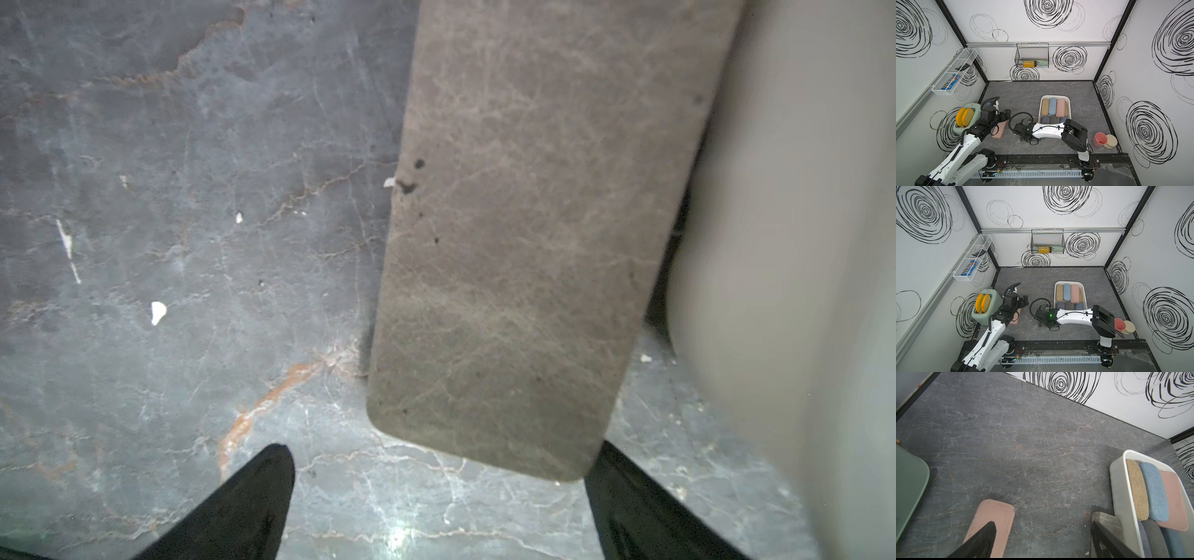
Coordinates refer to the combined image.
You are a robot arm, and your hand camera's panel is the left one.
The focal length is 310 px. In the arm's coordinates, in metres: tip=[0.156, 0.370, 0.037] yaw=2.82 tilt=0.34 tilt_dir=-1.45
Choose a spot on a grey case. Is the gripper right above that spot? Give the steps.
Grey case: pixel (534, 242)
Where the gripper would land: (451, 405)
Gap right in the image ≈ 0.023 m
Gap up in the image ≈ 0.063 m
Image right, in the arm's axes = (cos(yaw), sin(yaw)) = (cos(2.82), sin(2.82)) = (-0.949, 0.316)
Image up, in the arm's axes = (-sin(yaw), cos(yaw)) = (-0.316, -0.949)
Move = gap right * image right + gap up * image up = 0.023 * (-0.949, 0.316) + 0.063 * (-0.316, -0.949) = (-0.042, -0.053) m
Target = tip + move = (0.156, 0.370) + (-0.042, -0.053) = (0.114, 0.317) m
Length of the move = sqrt((-0.042)^2 + (-0.053)^2) = 0.068 m
Lined up (within 0.02 m)? 0.068 >= 0.02, so no
